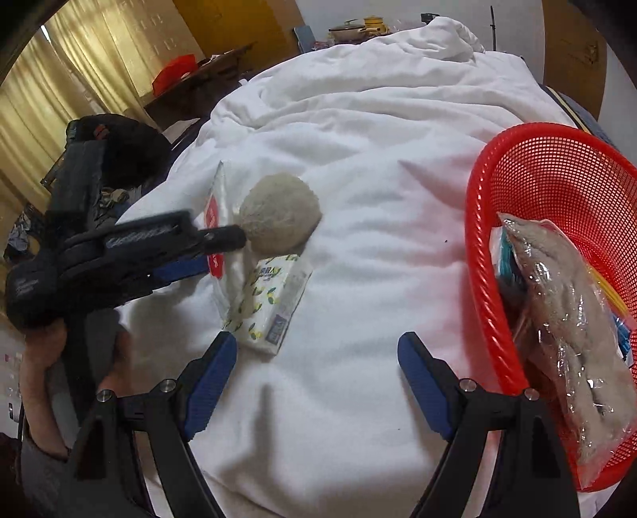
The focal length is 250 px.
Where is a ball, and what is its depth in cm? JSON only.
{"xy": [280, 217], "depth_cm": 18.8}
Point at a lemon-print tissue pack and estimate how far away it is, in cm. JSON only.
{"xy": [270, 302], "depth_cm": 16.6}
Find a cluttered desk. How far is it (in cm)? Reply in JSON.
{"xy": [191, 75], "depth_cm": 113.0}
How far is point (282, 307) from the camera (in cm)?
16.7
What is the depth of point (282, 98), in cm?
48.9
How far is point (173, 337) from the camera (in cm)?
18.1
